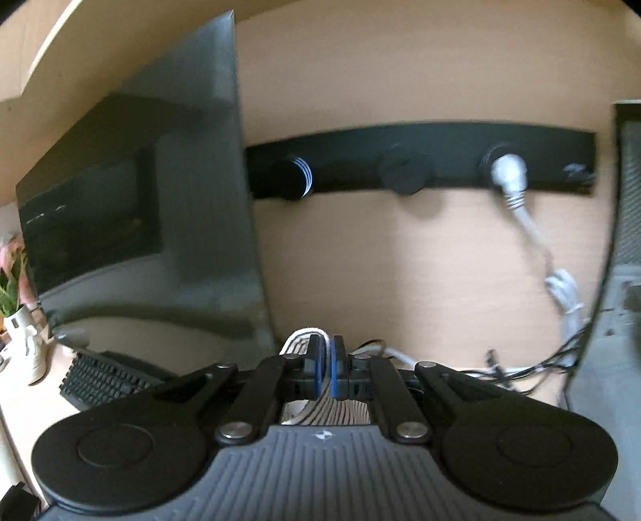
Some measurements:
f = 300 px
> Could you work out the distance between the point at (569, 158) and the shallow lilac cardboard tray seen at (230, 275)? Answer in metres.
no shallow lilac cardboard tray visible
